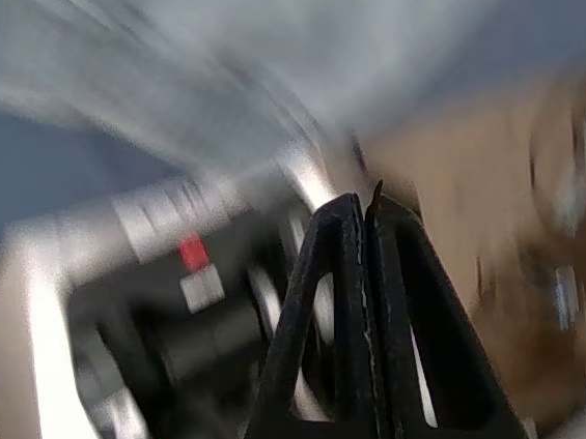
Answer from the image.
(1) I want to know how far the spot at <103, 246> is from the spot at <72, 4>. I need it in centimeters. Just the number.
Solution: 47.4
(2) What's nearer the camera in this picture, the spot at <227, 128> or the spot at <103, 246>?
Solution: spot at <227, 128>
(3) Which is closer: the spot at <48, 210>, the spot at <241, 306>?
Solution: spot at <48, 210>
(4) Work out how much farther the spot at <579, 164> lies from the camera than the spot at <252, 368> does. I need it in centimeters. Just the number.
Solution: 54.0
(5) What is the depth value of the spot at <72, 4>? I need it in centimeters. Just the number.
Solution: 24.4
